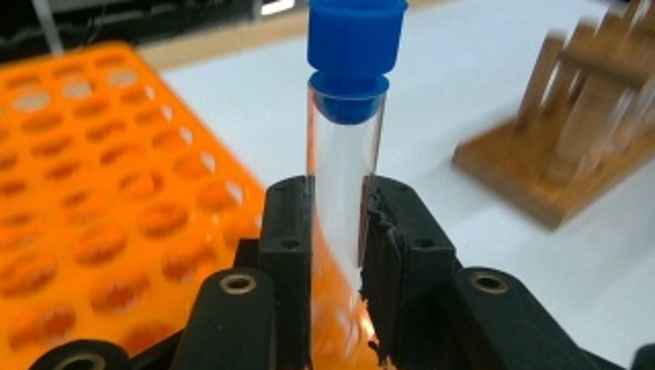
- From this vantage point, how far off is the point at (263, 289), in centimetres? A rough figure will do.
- around 7 cm
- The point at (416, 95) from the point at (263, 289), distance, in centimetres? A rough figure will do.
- around 28 cm
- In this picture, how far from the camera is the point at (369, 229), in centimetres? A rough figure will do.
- around 9 cm
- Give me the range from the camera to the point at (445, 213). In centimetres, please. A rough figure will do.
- around 24 cm
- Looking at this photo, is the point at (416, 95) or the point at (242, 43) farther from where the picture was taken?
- the point at (242, 43)
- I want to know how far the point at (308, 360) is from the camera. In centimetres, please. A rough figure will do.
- around 8 cm
